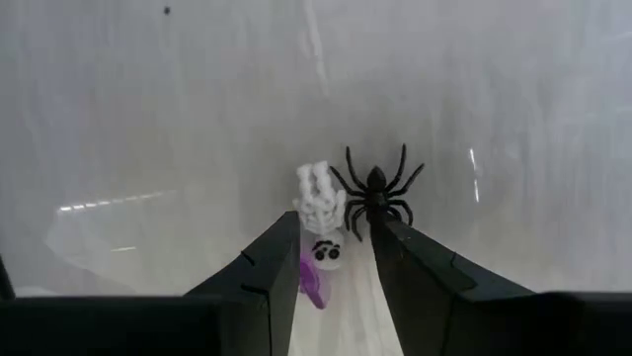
The horizontal and vertical correction to target the white skeleton @ [320, 201] is 9 mm left and 14 mm up.
In the gripper's camera frame, the direction toward the black spider @ [375, 190] is up.
To reach the purple trinket @ [313, 282], the hand has to go left.
The white skeleton @ [320, 201] sits 98 mm from the camera.
Measured sideways from the fingers, the position of the black spider @ [375, 190] is 9 mm right.
